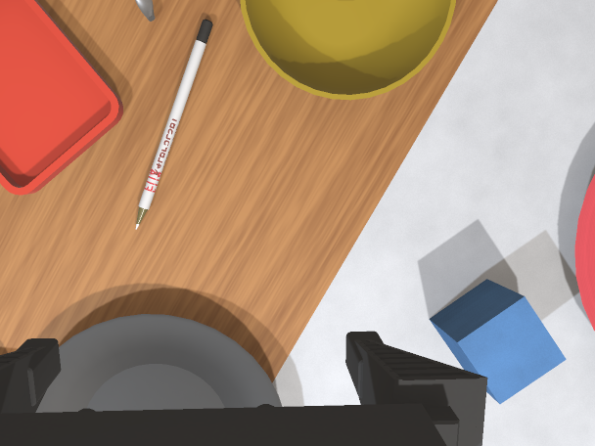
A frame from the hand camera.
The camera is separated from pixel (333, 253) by 346 mm.
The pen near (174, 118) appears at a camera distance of 320 mm.
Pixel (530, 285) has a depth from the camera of 364 mm.
